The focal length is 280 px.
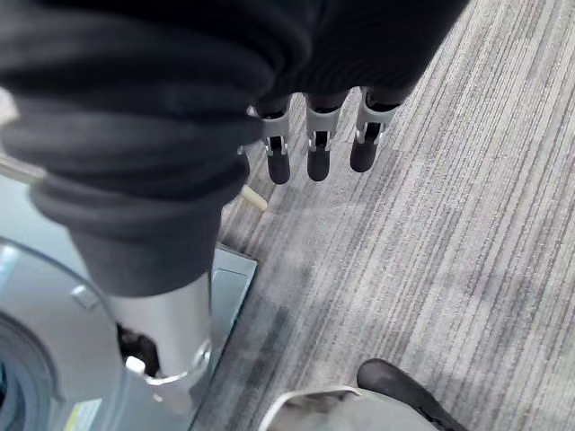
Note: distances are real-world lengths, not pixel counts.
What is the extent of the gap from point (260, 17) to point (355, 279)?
0.500 m

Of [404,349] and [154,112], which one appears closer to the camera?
[154,112]

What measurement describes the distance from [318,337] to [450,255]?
0.264 m

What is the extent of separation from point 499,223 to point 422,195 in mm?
122

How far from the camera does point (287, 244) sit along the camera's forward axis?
0.568 m

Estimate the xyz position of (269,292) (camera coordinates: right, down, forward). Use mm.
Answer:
(-8, 125, 559)

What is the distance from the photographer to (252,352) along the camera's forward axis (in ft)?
1.792

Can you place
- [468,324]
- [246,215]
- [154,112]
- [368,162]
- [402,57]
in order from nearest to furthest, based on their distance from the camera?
[154,112] → [402,57] → [368,162] → [468,324] → [246,215]

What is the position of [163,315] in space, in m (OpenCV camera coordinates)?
(-0.027, 0.021, 0.070)

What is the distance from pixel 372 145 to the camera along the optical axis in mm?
158

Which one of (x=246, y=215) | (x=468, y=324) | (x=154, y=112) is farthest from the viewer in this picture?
(x=246, y=215)

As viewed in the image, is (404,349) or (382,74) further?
(404,349)

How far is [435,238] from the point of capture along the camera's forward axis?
49.1 cm

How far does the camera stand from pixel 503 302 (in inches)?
16.96

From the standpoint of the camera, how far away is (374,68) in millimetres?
82

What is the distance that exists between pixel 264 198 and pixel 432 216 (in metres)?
0.327

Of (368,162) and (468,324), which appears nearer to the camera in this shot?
(368,162)

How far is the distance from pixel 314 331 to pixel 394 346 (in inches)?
5.22

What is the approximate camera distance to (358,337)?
48.7 centimetres

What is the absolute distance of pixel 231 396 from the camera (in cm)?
54.2

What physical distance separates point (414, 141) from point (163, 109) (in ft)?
1.965

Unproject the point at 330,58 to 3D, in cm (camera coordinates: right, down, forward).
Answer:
(1.5, -4.5, 7.6)

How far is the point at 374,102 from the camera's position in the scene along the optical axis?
0.413ft
